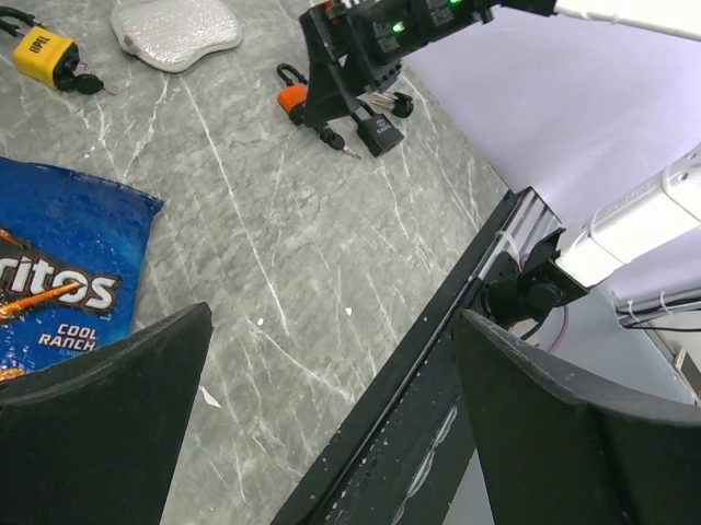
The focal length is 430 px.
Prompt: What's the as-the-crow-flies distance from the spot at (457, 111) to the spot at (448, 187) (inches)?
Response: 7.4

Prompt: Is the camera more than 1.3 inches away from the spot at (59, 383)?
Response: Yep

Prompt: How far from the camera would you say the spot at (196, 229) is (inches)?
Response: 17.0

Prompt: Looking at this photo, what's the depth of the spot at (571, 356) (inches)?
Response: 26.6

